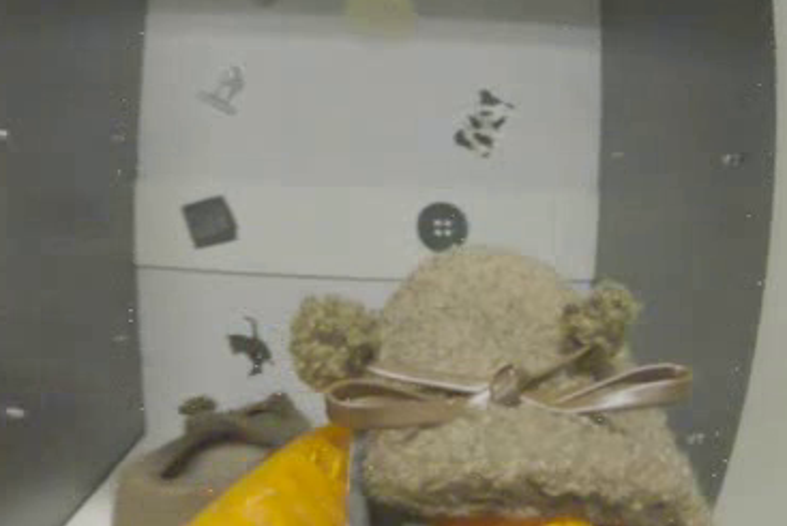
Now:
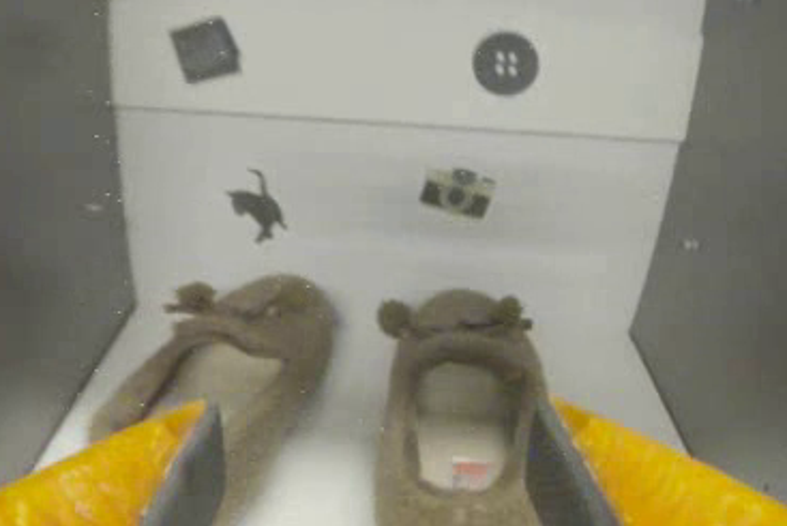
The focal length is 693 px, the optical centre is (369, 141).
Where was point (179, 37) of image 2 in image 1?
[189, 211]
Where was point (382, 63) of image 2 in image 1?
[347, 229]
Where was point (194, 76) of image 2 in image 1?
[200, 242]
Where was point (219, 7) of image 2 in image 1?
[220, 188]
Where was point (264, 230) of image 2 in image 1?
[256, 366]
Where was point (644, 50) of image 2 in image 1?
[554, 207]
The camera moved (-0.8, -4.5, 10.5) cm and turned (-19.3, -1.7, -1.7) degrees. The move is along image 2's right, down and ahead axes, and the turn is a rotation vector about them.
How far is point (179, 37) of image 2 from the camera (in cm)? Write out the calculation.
Same point in image 1: (189, 211)
Lens distortion: too large to triangulate
Depth ≈ 38.5 cm
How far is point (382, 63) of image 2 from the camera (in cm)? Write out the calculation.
Same point in image 1: (347, 229)
Lens distortion: too large to triangulate
Depth ≈ 38.6 cm
